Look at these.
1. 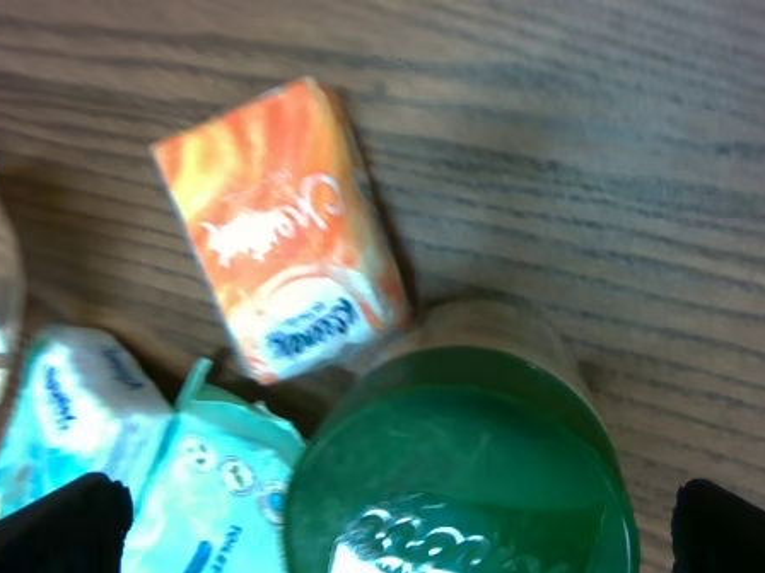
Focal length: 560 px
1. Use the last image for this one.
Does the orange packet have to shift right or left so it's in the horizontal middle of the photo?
Right.
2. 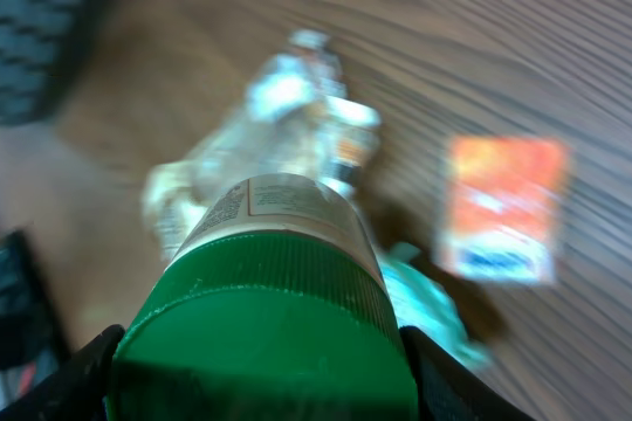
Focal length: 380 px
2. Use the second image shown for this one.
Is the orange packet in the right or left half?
Right.
